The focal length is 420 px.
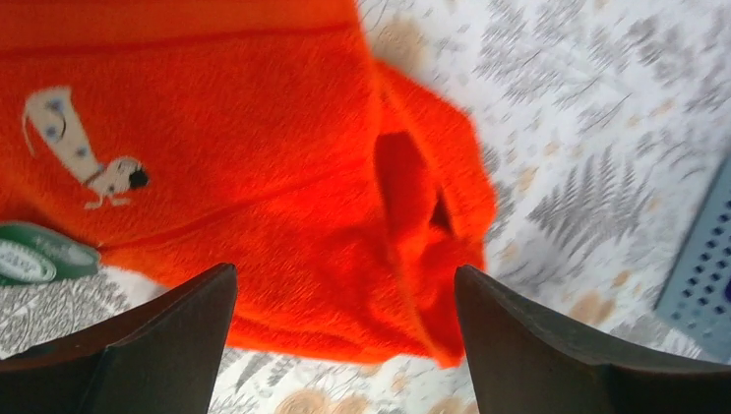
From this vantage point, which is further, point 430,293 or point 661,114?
point 661,114

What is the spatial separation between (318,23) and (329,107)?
37 mm

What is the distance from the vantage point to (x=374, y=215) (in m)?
0.227

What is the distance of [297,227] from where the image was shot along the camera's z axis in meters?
0.213

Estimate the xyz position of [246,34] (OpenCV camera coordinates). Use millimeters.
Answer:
(-50, -72, 177)

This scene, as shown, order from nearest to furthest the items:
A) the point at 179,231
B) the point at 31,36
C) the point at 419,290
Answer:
the point at 31,36 < the point at 179,231 < the point at 419,290

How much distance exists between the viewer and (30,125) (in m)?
0.155

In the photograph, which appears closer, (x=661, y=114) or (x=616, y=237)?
(x=661, y=114)

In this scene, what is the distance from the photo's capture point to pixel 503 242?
0.318 m

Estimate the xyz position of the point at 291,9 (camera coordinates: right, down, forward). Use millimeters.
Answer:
(-32, -85, 183)

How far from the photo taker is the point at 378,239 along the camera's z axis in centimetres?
22.8

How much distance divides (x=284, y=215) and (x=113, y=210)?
75mm

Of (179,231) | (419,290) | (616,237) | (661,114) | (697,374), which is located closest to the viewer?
(697,374)

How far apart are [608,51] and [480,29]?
0.380 ft

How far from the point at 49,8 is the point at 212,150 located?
74mm

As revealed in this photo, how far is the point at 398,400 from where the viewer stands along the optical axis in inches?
13.08

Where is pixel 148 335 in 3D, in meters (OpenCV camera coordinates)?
(-0.044, 0.026, 0.084)

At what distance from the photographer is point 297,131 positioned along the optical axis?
19.3 cm

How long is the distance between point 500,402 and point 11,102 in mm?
190

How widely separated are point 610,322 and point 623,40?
0.970 ft

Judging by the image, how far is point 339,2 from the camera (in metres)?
0.190

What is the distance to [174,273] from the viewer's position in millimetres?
193

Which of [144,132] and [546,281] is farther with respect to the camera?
[546,281]
